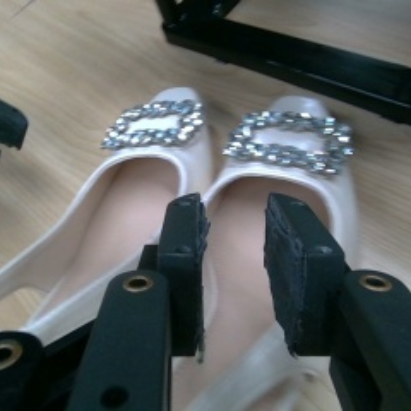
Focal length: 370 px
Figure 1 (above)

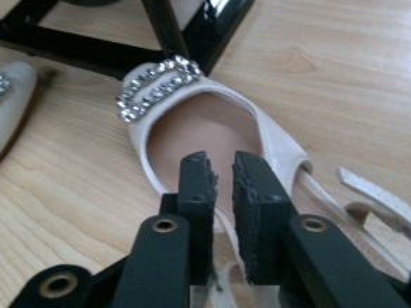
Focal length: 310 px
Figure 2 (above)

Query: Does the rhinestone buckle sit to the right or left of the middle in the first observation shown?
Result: right
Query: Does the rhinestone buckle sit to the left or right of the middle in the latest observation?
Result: left
